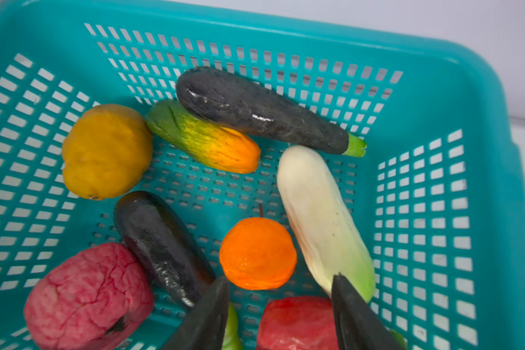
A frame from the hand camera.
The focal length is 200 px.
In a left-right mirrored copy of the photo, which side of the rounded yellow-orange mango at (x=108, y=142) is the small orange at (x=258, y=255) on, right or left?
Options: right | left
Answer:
left
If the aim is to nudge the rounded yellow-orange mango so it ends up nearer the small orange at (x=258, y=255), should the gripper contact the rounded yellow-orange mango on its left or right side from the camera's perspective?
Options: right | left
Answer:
left
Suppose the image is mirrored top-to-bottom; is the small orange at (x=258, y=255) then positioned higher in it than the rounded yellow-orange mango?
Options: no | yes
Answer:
yes
